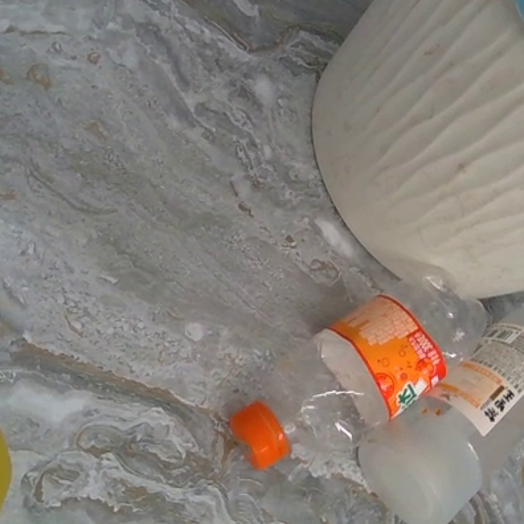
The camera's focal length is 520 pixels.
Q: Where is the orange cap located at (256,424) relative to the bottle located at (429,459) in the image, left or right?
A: Left
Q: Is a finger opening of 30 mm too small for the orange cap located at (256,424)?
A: No
